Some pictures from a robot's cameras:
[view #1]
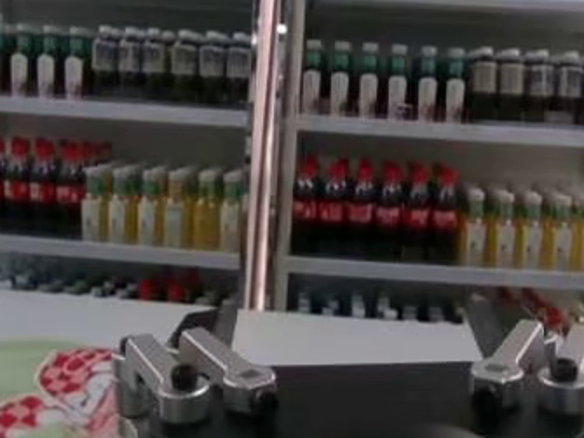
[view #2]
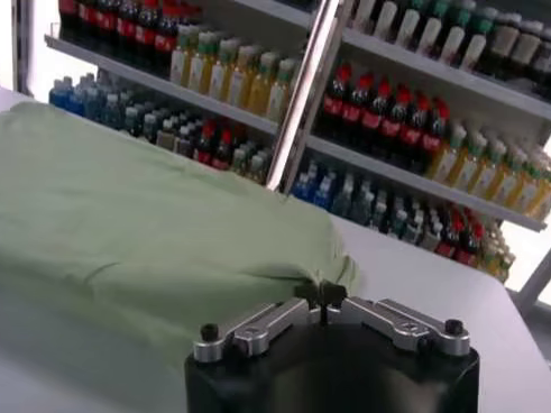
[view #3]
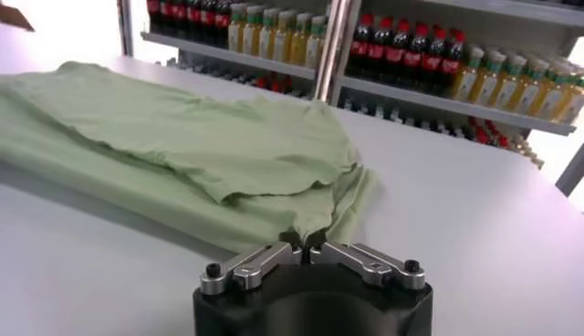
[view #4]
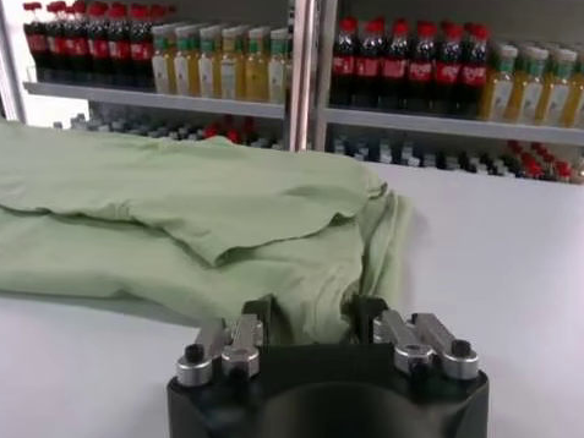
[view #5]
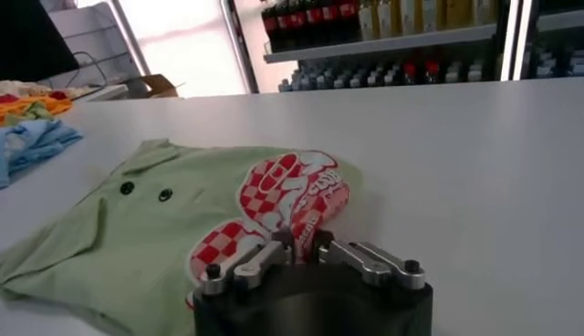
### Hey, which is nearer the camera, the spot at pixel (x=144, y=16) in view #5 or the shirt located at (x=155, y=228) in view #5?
the shirt located at (x=155, y=228) in view #5

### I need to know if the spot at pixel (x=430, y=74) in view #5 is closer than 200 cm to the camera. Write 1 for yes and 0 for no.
1

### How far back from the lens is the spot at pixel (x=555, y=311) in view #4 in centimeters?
25 cm

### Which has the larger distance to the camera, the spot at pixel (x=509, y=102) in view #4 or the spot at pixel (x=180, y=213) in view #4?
the spot at pixel (x=509, y=102) in view #4

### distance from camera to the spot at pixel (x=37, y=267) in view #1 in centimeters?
175 cm

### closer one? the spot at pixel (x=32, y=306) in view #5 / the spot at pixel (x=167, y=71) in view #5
the spot at pixel (x=32, y=306) in view #5

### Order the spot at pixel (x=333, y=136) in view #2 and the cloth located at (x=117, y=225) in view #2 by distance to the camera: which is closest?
the cloth located at (x=117, y=225) in view #2

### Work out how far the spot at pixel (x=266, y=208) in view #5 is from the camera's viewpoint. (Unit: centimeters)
24 cm

